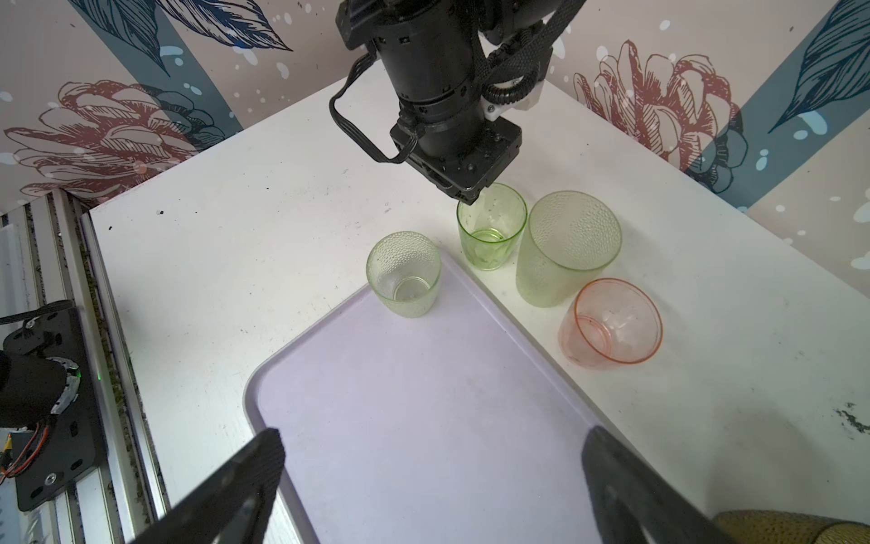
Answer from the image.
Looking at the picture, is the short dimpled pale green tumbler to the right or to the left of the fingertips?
left

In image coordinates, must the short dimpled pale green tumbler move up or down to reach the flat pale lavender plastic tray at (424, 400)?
down

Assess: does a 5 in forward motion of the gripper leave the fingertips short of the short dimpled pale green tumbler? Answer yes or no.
yes

